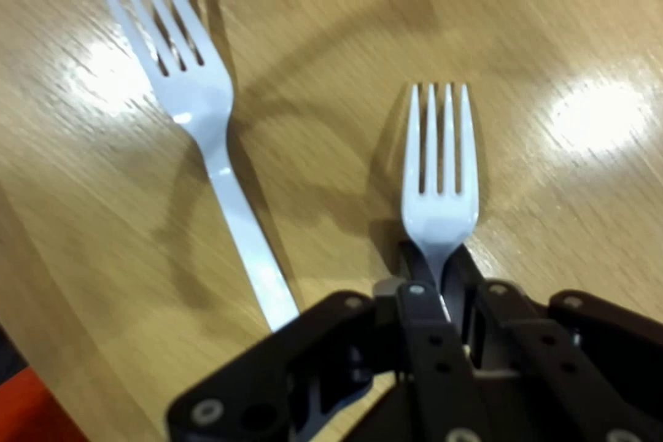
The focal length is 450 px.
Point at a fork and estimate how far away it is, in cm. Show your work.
Position in the image: (438, 212)
Opposite edges: (403, 187), (477, 187)
Apparent size = 477 − 403 = 74 px
Real size ≈ 2.7 cm
Distance = focal length × real size ÷ apparent size = 450 × 2.7 ÷ 74 = 16.4 cm
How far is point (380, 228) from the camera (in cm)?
17.4
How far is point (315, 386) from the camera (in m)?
0.10
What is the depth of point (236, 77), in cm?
15.2
